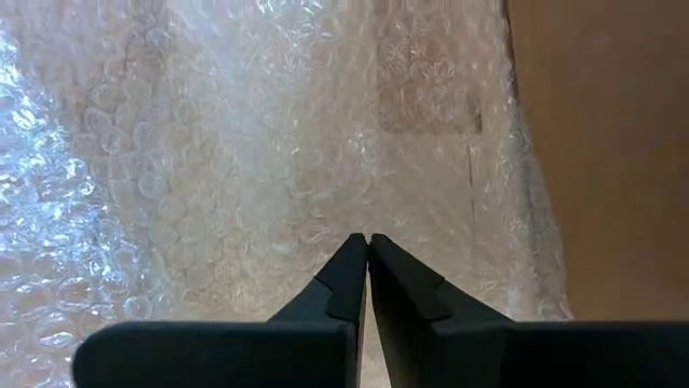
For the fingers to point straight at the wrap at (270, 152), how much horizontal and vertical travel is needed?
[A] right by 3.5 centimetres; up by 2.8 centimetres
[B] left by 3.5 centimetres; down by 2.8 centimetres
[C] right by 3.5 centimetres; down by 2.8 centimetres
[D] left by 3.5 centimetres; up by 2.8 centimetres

D

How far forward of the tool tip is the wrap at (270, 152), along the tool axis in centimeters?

1.7 centimetres

